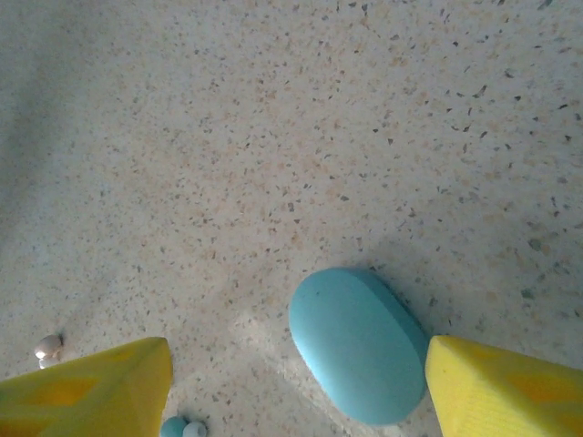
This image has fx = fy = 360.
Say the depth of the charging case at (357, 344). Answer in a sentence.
Looking through the camera, the charging case at (357, 344) is about 126 mm away.

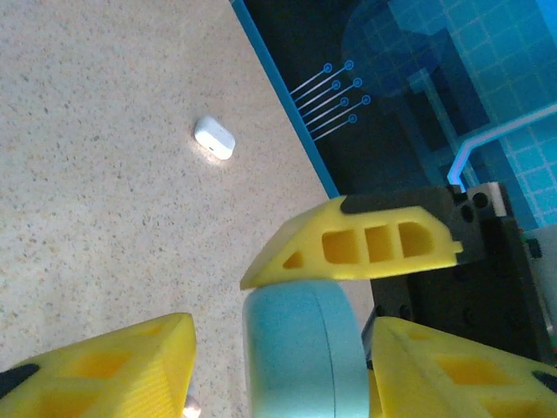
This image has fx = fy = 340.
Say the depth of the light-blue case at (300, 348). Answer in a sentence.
Looking through the camera, the light-blue case at (300, 348) is about 72 mm away.

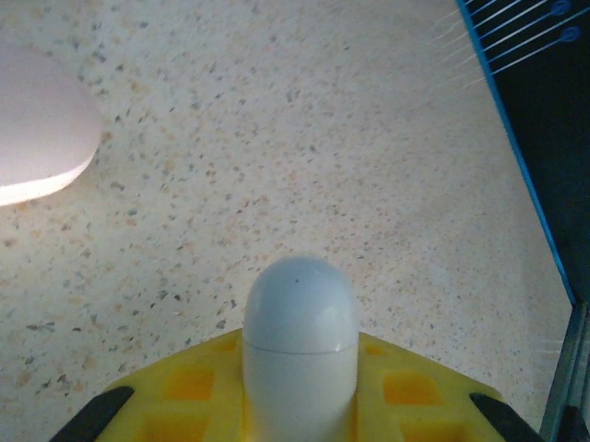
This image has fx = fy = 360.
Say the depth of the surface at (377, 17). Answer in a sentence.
Looking through the camera, the surface at (377, 17) is about 303 mm away.

